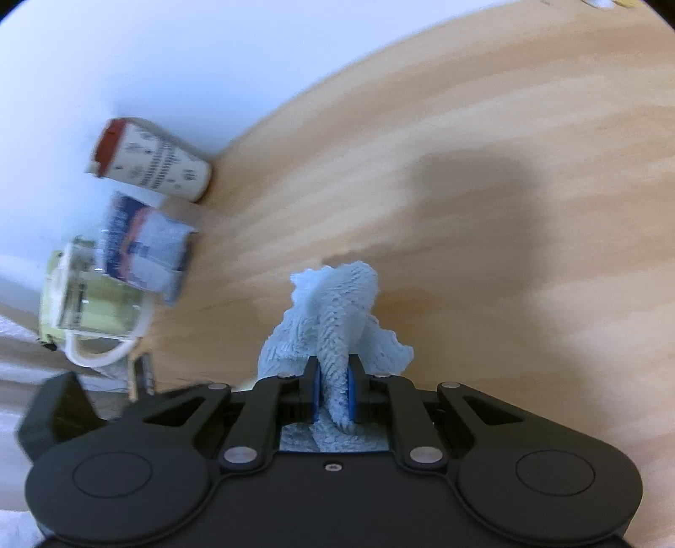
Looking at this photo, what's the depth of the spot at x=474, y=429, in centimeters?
~6.2 centimeters

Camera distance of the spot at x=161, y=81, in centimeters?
~25.6 centimeters

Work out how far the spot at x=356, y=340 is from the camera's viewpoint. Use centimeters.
~13.0 centimeters

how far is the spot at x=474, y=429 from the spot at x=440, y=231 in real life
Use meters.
~0.152 meters

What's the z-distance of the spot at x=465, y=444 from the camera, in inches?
~2.5 inches

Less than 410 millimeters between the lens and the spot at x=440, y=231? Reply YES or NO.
YES

